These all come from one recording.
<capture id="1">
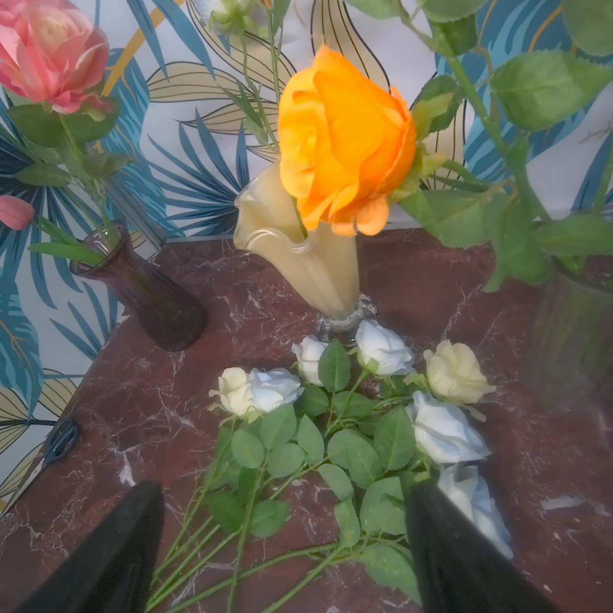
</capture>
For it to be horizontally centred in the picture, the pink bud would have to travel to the right.
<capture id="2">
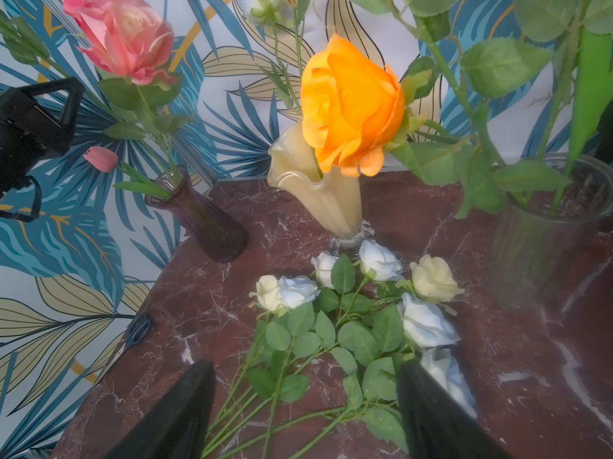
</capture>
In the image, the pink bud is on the left.
